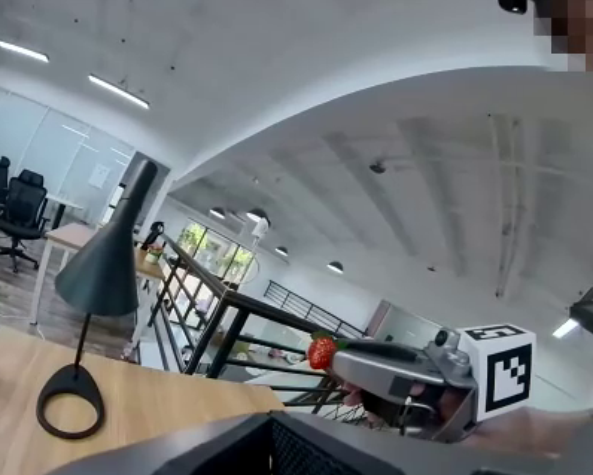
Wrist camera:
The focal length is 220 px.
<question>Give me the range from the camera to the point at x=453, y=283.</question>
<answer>approx. 4946mm</answer>
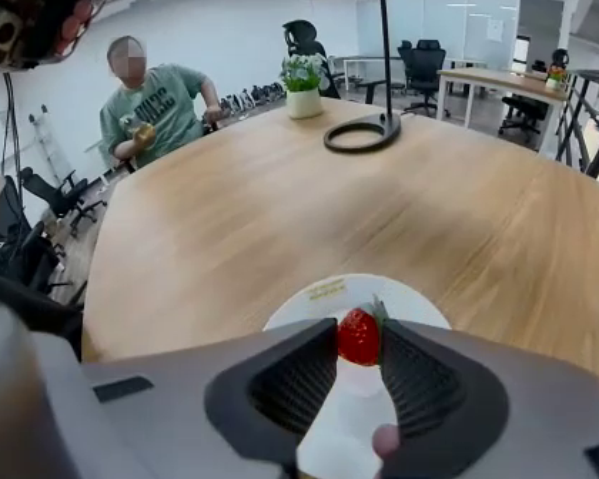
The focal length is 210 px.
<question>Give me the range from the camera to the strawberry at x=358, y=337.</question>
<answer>approx. 107mm</answer>
